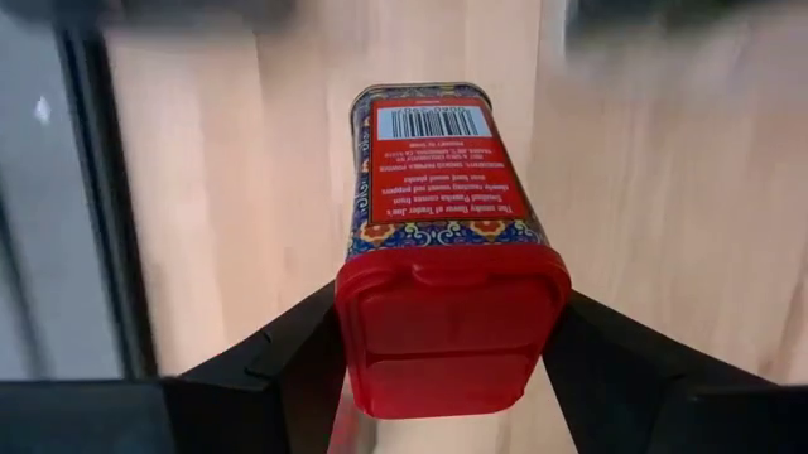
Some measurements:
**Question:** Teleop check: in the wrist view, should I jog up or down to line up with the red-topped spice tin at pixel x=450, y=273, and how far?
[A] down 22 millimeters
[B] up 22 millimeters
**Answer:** B

